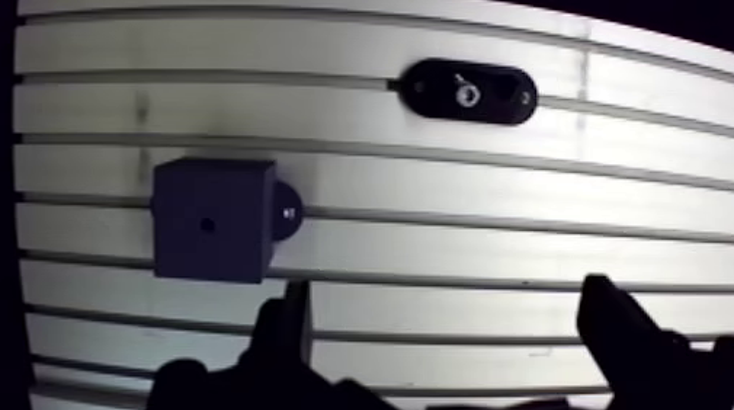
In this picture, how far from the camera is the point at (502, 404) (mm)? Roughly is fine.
463 mm
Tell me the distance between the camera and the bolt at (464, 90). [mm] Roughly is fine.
400 mm
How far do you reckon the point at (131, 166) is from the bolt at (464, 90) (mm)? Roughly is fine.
261 mm
